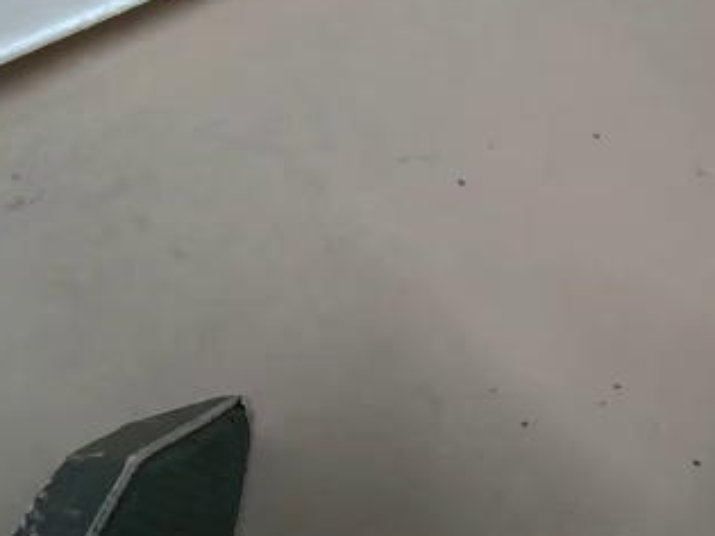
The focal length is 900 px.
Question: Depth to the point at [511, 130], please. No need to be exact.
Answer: 14 cm.

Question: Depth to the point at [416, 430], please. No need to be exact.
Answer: 11 cm.

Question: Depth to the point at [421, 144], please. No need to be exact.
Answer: 14 cm.

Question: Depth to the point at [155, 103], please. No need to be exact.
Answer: 15 cm.

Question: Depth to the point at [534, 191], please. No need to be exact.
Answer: 13 cm.

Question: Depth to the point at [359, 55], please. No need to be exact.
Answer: 15 cm.

